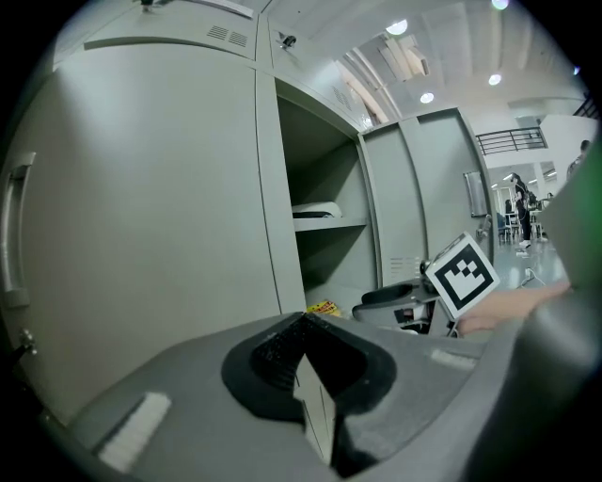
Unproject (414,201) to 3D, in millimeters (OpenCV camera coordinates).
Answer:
(236, -86, 248)

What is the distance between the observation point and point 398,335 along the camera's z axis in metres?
0.061

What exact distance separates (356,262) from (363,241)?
6.9 centimetres

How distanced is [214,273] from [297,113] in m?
0.290

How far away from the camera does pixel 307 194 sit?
0.522 meters

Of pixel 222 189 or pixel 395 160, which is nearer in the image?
pixel 222 189

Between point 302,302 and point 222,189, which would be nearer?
point 222,189

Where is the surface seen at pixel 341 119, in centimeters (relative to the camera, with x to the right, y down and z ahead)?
(8.3, -26.2, 24.0)

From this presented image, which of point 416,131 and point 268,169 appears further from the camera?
point 416,131

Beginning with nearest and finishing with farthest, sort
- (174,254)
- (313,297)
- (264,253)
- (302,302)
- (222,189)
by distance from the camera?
(174,254) → (222,189) → (264,253) → (302,302) → (313,297)

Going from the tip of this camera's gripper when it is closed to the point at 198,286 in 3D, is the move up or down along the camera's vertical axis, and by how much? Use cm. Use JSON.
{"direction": "up", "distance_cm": 2.4}

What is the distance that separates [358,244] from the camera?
0.396m

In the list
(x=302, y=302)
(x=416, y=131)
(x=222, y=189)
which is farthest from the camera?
(x=416, y=131)

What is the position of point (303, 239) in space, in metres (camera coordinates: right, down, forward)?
(0.003, -0.012, 0.586)

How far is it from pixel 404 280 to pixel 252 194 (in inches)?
13.81

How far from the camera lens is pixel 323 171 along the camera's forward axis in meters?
0.447

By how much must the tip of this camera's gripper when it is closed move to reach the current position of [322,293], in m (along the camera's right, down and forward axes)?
(0.054, 0.109, 0.325)

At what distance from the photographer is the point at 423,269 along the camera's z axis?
0.557 ft

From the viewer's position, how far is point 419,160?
0.717 ft

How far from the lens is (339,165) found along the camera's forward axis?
39.3 centimetres

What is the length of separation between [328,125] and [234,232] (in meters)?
0.304

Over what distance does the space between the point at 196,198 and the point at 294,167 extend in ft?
1.476

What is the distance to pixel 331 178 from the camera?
1.396 feet

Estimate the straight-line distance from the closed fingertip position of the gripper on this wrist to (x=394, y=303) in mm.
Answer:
125

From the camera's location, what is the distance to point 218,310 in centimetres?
8.8

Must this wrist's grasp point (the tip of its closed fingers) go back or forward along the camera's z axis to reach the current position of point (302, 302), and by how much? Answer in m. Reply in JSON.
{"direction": "forward", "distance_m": 0.030}

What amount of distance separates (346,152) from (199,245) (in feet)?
1.407
